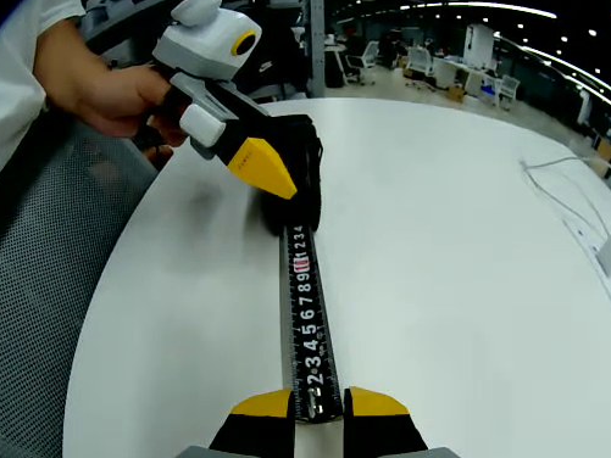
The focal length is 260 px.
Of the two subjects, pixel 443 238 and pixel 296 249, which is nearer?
pixel 296 249

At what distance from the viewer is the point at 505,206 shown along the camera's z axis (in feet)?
0.776

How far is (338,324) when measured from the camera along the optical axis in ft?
0.505

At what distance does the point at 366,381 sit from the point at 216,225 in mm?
175

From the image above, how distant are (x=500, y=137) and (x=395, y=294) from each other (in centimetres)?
47.9

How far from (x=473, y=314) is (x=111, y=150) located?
444 millimetres

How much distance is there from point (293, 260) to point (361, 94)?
3.262 meters

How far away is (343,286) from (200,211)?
157mm

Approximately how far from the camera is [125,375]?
0.411 feet

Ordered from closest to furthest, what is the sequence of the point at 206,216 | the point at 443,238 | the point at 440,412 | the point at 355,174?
the point at 440,412 → the point at 443,238 → the point at 206,216 → the point at 355,174

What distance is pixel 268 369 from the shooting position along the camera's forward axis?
134 millimetres

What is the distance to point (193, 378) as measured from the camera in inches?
5.09

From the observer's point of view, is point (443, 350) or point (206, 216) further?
point (206, 216)

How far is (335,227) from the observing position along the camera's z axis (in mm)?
215

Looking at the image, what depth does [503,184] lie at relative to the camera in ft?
0.883

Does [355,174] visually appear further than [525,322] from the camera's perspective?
Yes

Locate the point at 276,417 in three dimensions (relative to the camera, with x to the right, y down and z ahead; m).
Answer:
(-0.011, 0.064, 0.072)

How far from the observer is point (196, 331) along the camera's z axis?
152 mm

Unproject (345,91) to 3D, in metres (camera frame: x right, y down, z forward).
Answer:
(0.485, -1.785, 2.973)

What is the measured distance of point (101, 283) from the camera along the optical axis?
0.595 ft

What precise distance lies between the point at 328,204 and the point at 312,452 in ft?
0.649

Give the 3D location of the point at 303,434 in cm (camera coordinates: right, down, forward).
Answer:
(-0.3, 10.9, 10.6)

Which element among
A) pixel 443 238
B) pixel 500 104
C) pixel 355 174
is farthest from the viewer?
pixel 500 104
